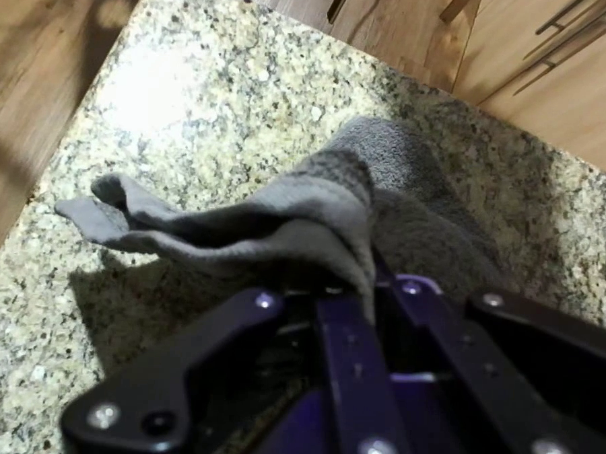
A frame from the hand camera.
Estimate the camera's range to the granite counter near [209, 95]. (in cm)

around 40.1 cm

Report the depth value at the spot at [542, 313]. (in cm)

around 12.2 cm

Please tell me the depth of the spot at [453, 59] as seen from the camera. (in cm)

around 152.5 cm

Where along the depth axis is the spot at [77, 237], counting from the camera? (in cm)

around 34.7 cm

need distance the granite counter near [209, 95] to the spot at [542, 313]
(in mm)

around 335 mm

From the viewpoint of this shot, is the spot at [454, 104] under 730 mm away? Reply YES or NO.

YES

